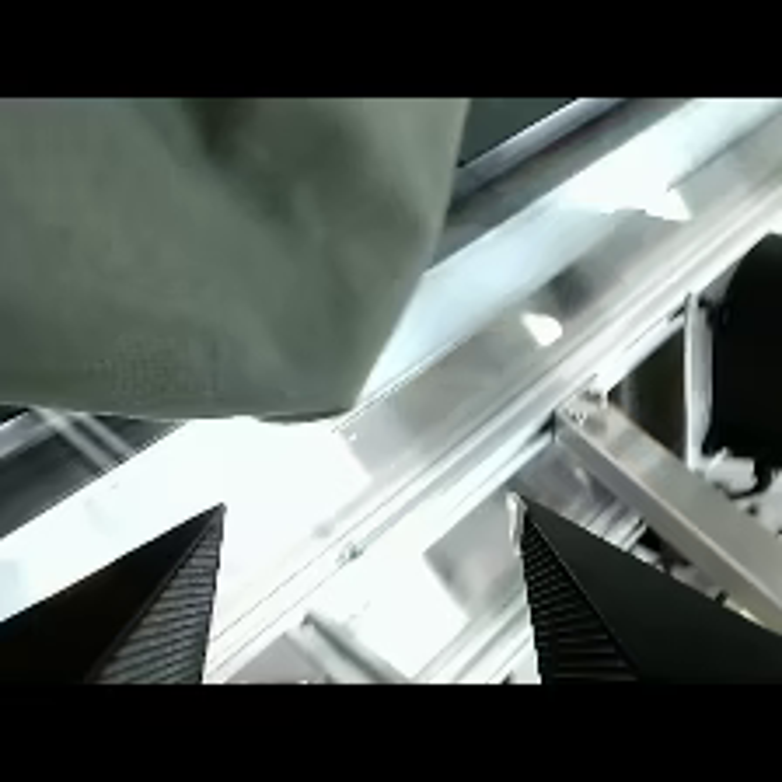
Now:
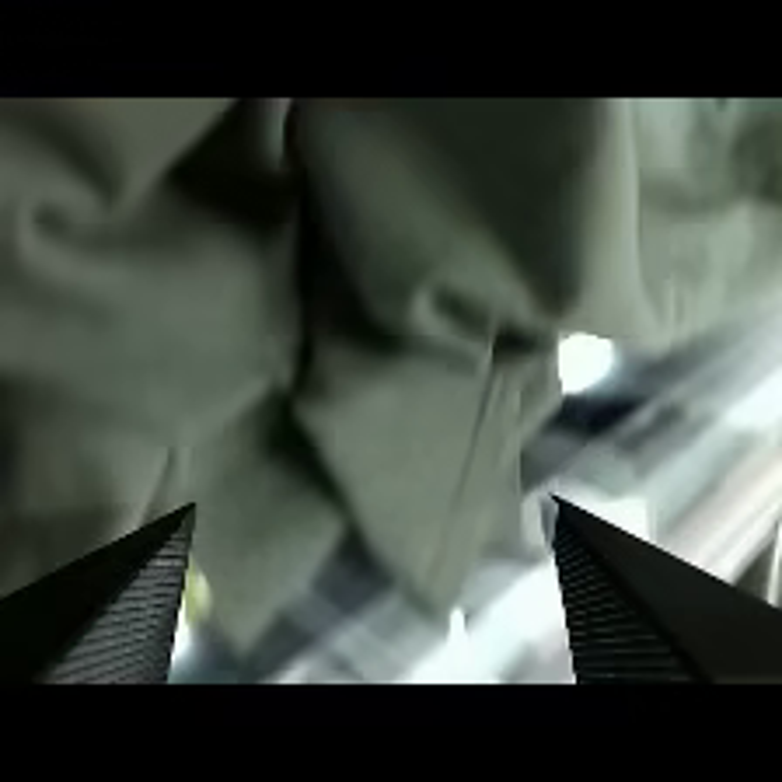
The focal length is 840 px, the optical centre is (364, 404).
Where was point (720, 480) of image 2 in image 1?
[589, 260]
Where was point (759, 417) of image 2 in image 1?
[639, 178]
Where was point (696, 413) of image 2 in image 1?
[534, 172]
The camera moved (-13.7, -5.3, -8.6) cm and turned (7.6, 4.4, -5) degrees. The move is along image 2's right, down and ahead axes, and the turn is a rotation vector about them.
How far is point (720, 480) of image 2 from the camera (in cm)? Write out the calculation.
Same point in image 1: (589, 260)
Lens distortion: small
With the camera's turn undone = (589, 260) rotated by (-7.6, -4.4, 5) degrees = (525, 391)
Parallax in x = 525 - 720 = -195 px
Pixels from centre = 525 - 364 = 161 px
Depth = (focal length * move right - pixels from centre * move ahead) / parallax = (840 * (-13.7) - 161 * (-8.6)) / (-195) = (-11508 - (-1384.6)) / (-195) = -10123.4 / (-195) = 51.9 cm
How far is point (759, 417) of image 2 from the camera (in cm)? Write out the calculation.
Same point in image 1: (639, 178)
Lens distortion: small
With the camera's turn undone = (639, 178) rotated by (-7.6, -4.4, 5) degrees = (576, 318)
Parallax in x = 576 - 759 = -183 px
Pixels from centre = 576 - 364 = 212 px
Depth = (focal length * move right - pixels from centre * move ahead) / parallax = (840 * (-13.7) - 212 * (-8.6)) / (-183) = (-11508 - (-1823.2)) / (-183) = -9684.8 / (-183) = 52.9 cm
